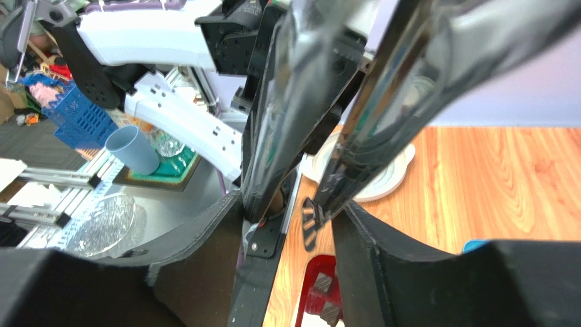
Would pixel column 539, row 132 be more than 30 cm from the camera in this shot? yes
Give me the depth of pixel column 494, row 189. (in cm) I'd estimate 50.5 cm.
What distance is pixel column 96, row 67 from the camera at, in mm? About 354 mm from the camera.
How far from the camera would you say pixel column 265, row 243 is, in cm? About 52.0 cm.
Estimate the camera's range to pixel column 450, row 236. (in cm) Approximately 46.7 cm.
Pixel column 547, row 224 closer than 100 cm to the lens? yes
